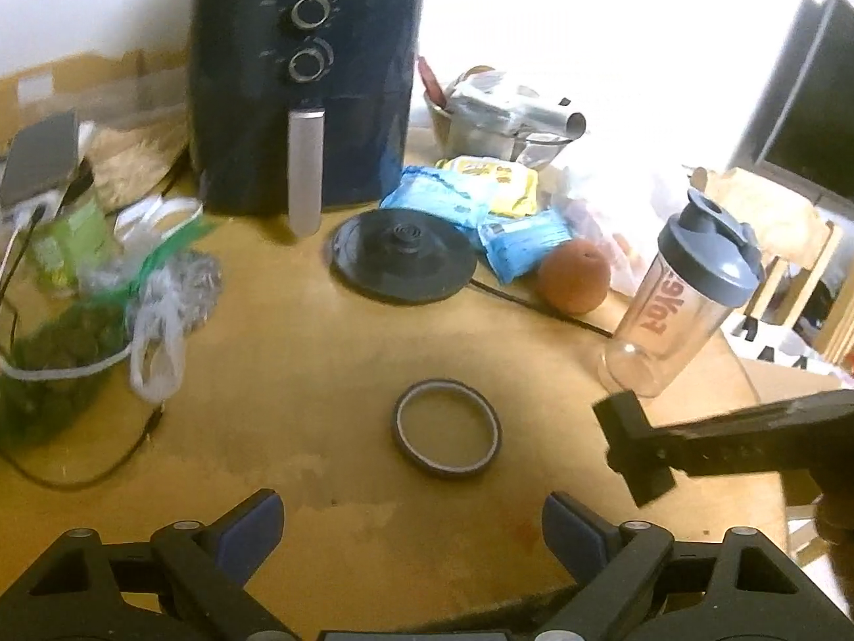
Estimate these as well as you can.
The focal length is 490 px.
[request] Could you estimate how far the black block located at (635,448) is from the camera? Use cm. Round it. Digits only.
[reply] 25
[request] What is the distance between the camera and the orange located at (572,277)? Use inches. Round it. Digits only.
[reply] 18
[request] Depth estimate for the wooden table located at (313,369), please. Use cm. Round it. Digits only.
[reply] 41
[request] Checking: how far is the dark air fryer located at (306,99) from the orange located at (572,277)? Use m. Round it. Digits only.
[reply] 0.32
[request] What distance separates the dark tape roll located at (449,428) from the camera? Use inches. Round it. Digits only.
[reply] 16
